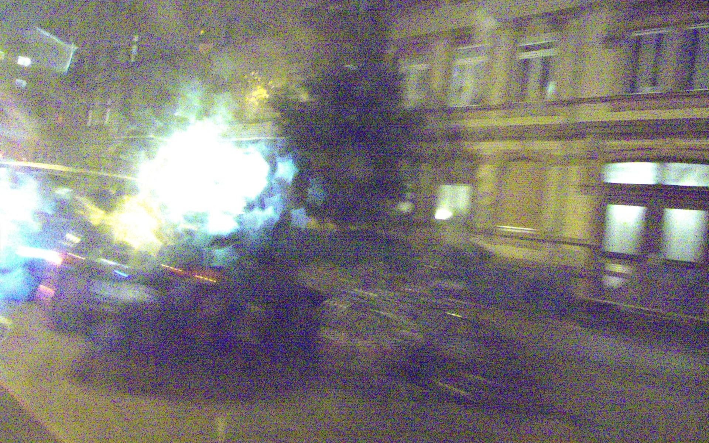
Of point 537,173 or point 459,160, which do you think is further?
point 459,160

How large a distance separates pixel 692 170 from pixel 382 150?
996 cm

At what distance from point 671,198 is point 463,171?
5.18 m

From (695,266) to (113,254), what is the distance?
11.5m

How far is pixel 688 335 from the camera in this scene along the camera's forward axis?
6.78 meters

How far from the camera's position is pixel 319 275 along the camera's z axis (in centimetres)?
918

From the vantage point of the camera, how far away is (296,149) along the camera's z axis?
954 centimetres

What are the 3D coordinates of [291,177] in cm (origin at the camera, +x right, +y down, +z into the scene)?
(-189, -152, 1065)

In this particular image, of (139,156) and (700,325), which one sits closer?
(700,325)

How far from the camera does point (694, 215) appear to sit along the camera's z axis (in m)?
8.75

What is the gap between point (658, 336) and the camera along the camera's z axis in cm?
652

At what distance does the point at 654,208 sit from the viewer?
909cm

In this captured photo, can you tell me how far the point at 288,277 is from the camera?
17.4 ft

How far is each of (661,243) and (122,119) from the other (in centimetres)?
2685

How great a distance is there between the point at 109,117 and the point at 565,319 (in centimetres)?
2671

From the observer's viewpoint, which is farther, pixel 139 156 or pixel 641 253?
pixel 139 156

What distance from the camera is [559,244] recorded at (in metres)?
9.73

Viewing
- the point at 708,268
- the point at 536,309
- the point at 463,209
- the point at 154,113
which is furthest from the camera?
the point at 154,113

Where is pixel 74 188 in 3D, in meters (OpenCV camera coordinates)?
(-3.83, -0.56, 4.96)

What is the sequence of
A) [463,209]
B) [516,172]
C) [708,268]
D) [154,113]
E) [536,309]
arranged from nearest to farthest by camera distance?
1. [536,309]
2. [708,268]
3. [516,172]
4. [463,209]
5. [154,113]

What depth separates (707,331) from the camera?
23.8ft

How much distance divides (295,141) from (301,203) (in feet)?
5.25

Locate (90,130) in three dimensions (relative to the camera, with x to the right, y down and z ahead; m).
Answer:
(-17.66, -6.50, 24.24)
